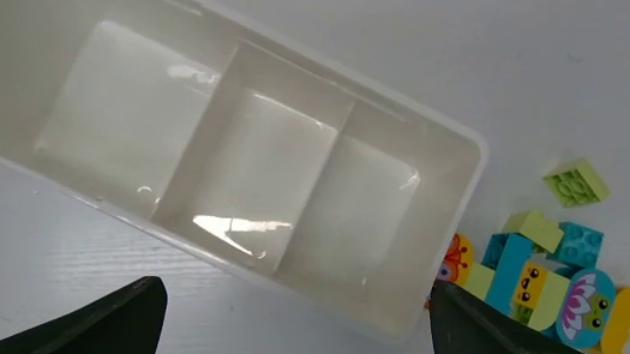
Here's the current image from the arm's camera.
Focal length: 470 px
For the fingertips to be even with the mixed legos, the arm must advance 115 mm.
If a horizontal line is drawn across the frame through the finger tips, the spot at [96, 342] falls below it.
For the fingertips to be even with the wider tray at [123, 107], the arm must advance 230 mm.
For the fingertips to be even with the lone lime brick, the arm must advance 181 mm.
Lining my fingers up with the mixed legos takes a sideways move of 187 mm to the right.
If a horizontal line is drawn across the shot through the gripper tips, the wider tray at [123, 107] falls above it.
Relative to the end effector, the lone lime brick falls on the right.
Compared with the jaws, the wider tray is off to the left.
